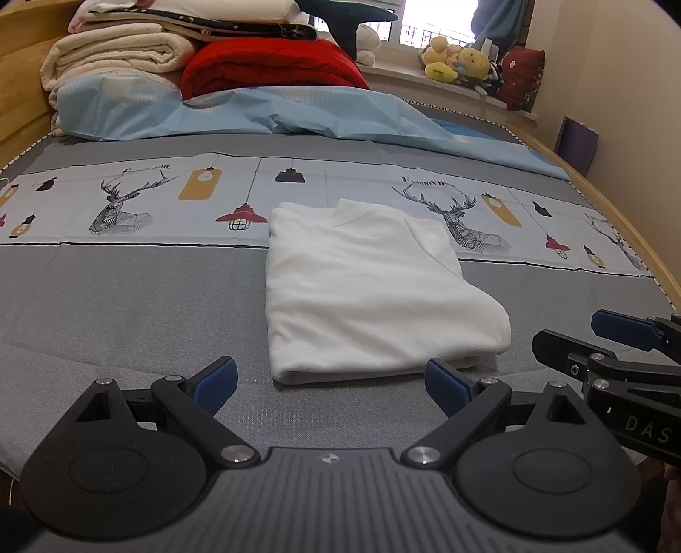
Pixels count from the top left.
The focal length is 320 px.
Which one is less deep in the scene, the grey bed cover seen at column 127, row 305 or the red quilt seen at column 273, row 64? grey bed cover
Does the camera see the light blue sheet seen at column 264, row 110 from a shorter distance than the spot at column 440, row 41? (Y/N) Y
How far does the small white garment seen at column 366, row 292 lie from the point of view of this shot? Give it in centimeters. 31.6
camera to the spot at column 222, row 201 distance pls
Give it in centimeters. 49.5
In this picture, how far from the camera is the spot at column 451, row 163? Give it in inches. 29.5
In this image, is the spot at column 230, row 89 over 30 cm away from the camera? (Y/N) Y
